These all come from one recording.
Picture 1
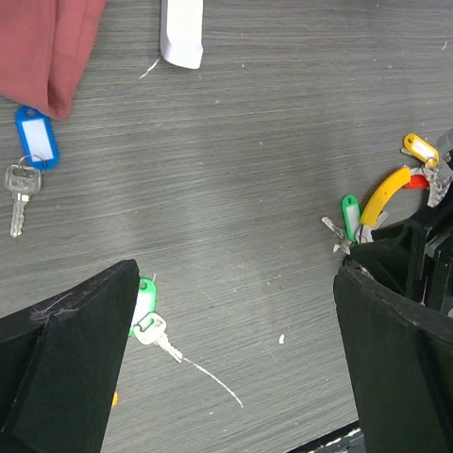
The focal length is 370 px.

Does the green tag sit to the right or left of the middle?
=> left
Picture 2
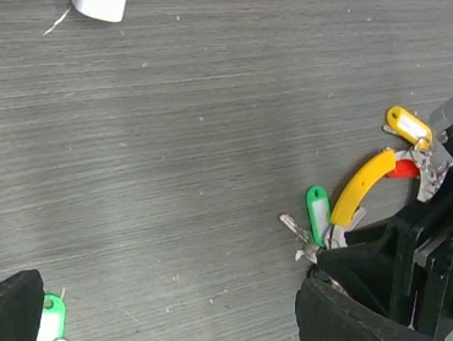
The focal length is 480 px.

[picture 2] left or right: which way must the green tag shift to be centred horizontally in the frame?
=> right
